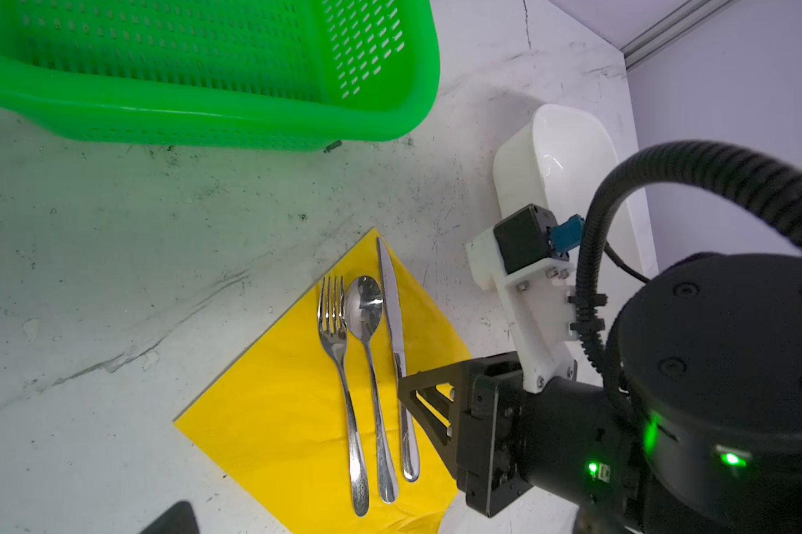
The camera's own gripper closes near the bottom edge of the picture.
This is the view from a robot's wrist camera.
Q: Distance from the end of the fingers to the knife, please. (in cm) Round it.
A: Looks like 21 cm.
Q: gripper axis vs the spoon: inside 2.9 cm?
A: No.
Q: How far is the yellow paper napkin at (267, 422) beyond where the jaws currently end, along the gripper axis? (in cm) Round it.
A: 13 cm from the fingertips.
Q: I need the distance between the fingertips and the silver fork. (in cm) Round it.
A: Around 20 cm to the silver fork.
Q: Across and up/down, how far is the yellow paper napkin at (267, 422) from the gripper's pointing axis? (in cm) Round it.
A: You'd move 8 cm to the left and 9 cm down.
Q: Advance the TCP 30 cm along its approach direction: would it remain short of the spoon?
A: No.
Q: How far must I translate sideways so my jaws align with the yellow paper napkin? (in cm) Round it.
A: Around 8 cm to the left.
